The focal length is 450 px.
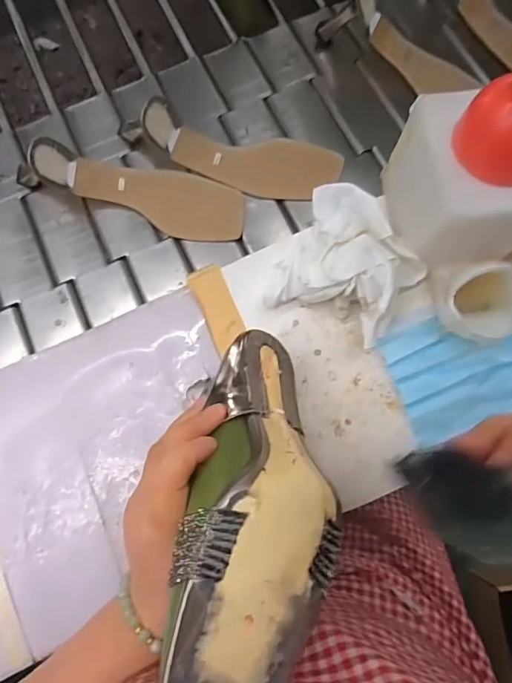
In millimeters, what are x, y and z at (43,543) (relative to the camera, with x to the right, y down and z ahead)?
(-183, 174, 386)

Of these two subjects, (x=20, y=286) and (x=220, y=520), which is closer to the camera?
(x=220, y=520)

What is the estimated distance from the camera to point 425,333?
1.376 ft

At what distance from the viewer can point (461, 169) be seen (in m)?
0.345

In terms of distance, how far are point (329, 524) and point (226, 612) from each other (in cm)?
7.4

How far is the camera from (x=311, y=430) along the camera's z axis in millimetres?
401

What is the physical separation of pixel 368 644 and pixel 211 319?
280 millimetres

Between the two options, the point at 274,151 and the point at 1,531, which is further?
the point at 274,151

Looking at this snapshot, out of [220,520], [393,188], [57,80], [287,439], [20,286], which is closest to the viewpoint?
[220,520]

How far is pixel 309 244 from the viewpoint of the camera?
439 mm

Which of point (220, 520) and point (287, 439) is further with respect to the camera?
point (287, 439)

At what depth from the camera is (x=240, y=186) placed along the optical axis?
1.711 feet

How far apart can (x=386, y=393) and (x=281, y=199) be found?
0.257 m

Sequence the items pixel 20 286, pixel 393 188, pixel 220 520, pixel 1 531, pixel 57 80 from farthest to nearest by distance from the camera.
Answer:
1. pixel 57 80
2. pixel 20 286
3. pixel 393 188
4. pixel 1 531
5. pixel 220 520

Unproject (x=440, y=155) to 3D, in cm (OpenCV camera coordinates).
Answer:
(14.6, -14.7, 35.4)

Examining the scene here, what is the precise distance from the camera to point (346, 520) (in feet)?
1.702

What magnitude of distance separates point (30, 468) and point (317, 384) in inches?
10.54

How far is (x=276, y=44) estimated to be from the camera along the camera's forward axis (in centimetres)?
58.2

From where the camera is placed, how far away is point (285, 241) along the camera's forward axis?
44.7cm

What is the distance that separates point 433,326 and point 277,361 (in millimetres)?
169

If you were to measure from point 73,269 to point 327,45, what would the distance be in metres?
0.433

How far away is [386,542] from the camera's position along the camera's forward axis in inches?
19.72

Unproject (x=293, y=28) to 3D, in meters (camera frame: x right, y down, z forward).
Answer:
(0.049, -0.411, 0.587)
